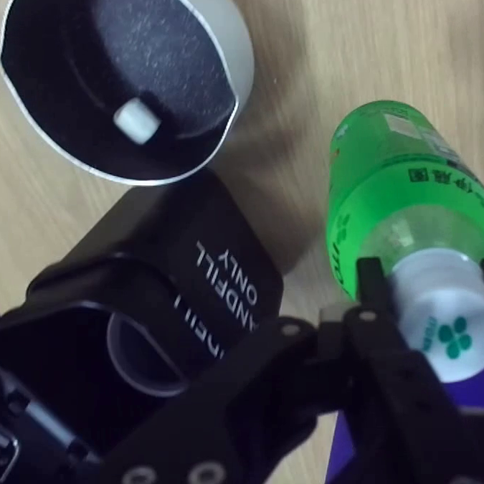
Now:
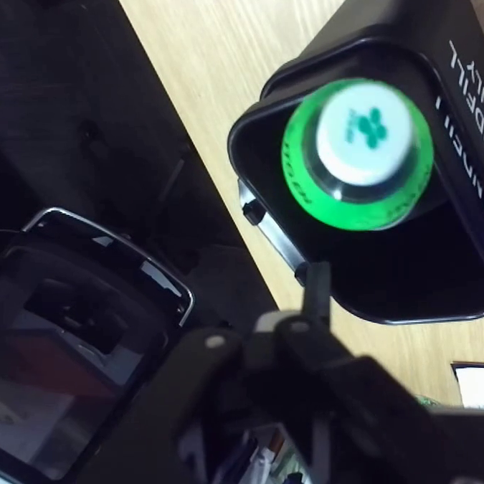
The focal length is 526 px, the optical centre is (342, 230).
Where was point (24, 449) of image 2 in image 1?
out of view
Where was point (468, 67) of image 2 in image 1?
[220, 257]
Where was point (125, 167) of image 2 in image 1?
out of view
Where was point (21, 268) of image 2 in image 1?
out of view
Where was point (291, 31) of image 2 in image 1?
[83, 211]
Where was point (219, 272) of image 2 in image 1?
hidden
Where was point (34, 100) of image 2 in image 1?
out of view
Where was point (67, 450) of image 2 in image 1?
out of view
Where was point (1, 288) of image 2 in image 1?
out of view
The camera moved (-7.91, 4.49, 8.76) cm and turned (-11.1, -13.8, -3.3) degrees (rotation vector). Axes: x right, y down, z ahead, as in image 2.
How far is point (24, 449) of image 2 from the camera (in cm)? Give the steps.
Same point in image 1: out of view, so can't triangulate
Estimated depth: about 122.4 cm
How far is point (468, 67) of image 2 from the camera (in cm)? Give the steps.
Same point in image 1: (220, 257)
Lens distortion: small
Without the rotation = (220, 257) rotated by (11.1, 13.8, 3.3) degrees = (350, 151)
Shift in x = 350 - 468 = -118 px
Pixels from centre = 350 - 342 = 8 px
Depth = (focal length * move right - pixels from centre * move ahead) / shift = (526 * (-7.91) - 8 * 8.76) / (-118) = (-4160.66 - 70.08) / (-118) = -4230.74 / (-118) = 35.9 cm
